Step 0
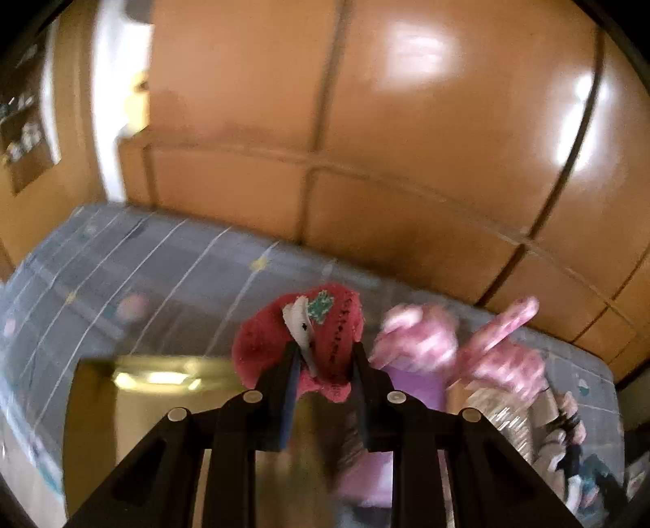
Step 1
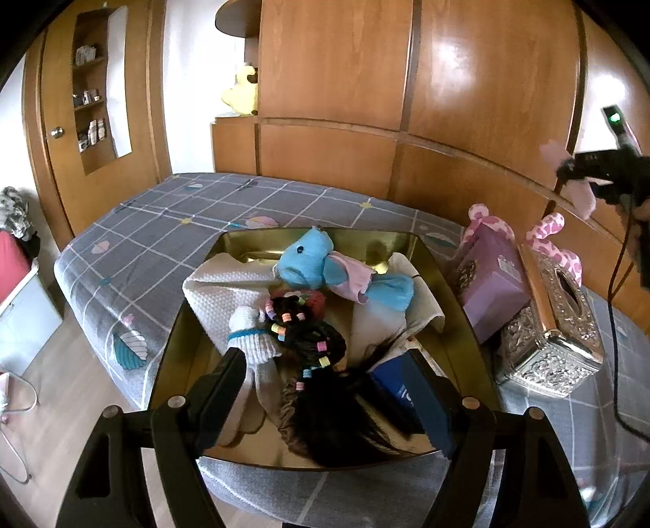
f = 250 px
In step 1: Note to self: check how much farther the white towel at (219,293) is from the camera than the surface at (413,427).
7.3cm
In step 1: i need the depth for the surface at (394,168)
51.4cm
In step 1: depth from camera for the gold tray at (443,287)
26.1cm
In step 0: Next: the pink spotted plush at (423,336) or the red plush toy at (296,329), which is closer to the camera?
The red plush toy
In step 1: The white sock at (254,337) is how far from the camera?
19.9cm
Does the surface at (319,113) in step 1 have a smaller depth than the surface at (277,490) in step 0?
No
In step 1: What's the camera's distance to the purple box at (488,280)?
20.5cm
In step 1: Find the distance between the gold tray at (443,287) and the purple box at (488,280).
6.1cm
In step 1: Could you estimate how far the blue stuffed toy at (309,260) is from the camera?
26.2cm
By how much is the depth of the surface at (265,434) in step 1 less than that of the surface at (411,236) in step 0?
20.5cm
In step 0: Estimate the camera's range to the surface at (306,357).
11.1cm
